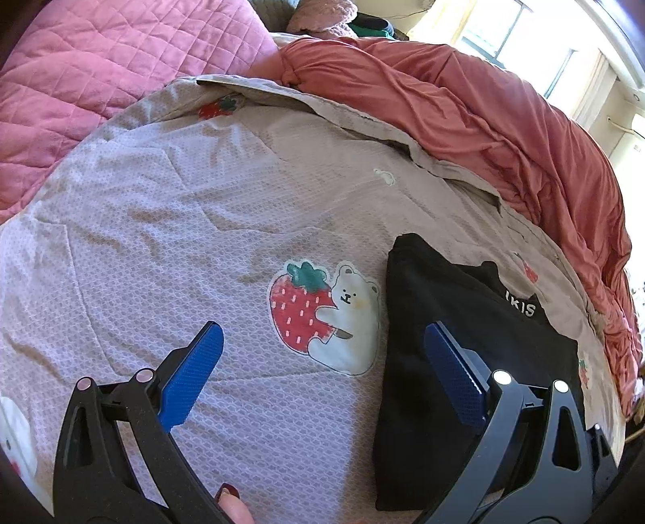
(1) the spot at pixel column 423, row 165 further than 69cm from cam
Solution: no
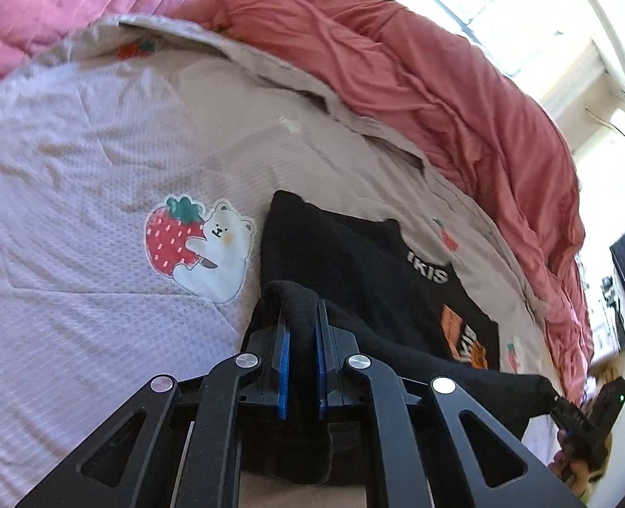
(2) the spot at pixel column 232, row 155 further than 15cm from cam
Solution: yes
